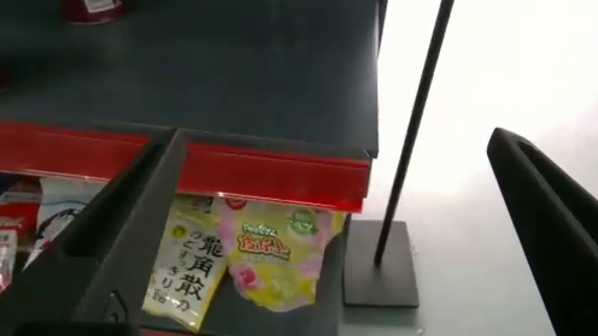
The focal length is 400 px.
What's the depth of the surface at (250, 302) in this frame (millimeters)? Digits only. 631
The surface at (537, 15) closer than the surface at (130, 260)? no
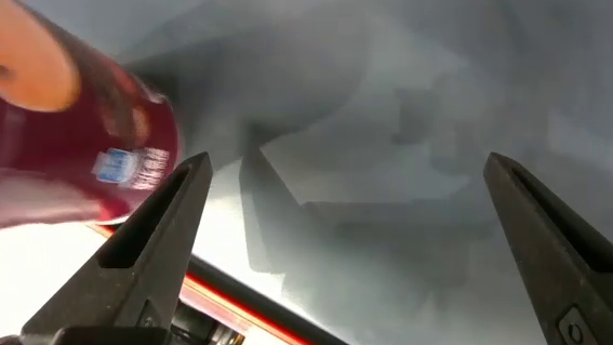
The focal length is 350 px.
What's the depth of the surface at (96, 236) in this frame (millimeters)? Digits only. 168
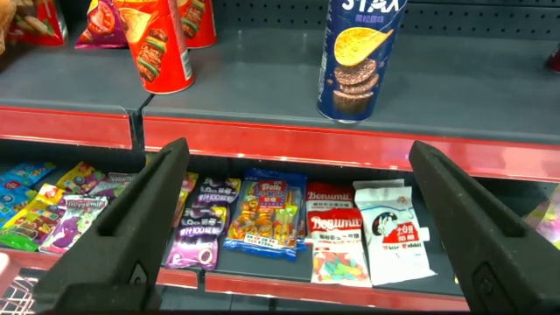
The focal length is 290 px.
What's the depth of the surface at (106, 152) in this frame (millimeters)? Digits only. 806
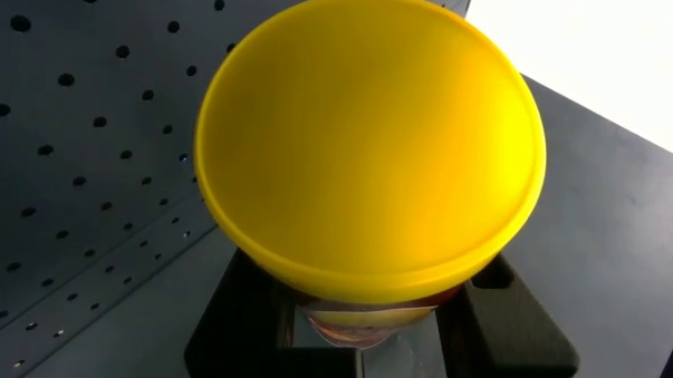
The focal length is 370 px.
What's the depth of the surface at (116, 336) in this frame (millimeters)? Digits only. 255
